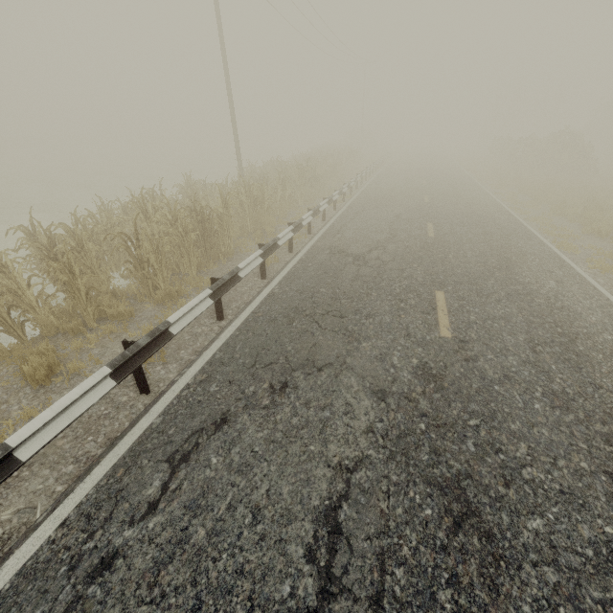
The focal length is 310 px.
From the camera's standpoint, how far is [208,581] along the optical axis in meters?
2.37

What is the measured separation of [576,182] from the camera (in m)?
20.9

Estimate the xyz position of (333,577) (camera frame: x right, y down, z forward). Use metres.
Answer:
(0.21, 2.10, 2.38)

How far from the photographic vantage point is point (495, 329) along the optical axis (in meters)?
5.37

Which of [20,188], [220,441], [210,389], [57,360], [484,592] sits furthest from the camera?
[20,188]

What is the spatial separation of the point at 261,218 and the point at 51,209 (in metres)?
13.6

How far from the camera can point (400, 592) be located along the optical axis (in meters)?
2.29

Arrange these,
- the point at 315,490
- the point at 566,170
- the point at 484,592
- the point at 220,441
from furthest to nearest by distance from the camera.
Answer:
1. the point at 566,170
2. the point at 220,441
3. the point at 315,490
4. the point at 484,592

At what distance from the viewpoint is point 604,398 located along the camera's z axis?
4020mm

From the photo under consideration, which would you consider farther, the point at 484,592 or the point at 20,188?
the point at 20,188

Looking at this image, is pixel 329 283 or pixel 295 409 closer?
pixel 295 409

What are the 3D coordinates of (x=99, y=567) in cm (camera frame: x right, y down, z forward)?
(-167, 210, 247)

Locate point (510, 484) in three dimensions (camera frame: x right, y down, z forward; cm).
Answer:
(200, 174, 300)

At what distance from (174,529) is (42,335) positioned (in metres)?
5.03

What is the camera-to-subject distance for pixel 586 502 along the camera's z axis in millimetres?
2871

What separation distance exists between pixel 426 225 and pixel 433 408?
889 centimetres

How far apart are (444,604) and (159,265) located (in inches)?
267

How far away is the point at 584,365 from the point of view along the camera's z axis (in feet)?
15.1

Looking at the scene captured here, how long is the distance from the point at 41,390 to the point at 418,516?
5130 millimetres

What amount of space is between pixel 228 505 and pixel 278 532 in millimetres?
535

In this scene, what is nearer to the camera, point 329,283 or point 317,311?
point 317,311
